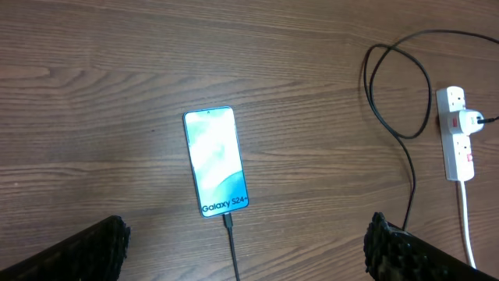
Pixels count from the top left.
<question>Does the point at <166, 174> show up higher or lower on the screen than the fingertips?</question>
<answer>In the frame, the point at <166, 174> appears higher than the fingertips.</answer>
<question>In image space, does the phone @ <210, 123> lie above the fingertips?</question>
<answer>Yes.</answer>
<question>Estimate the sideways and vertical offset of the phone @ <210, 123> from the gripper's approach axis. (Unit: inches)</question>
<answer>The gripper should go 2 inches to the left and 3 inches down.</answer>
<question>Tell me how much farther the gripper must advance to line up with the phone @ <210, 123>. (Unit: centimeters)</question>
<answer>28 centimeters more.</answer>
